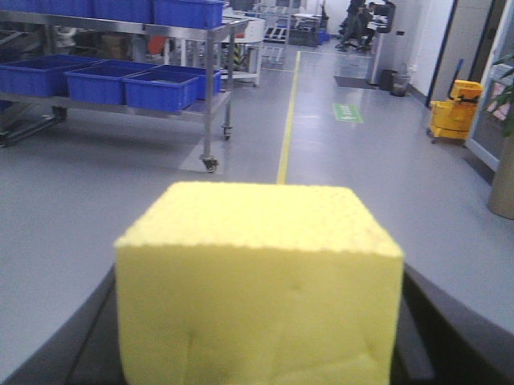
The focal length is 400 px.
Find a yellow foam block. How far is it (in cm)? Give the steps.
Location: (262, 281)
Endpoints: (116, 283), (401, 283)
Span in pixels = 401 - 116 = 285 px
Real span ~ 5.3 cm
Distance from the camera = focal length * real span / span in pixels = 400 * 5.3 / 285 = 7.4 cm
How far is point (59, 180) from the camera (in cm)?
233.0
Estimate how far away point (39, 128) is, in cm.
305.2
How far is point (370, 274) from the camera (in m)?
0.073
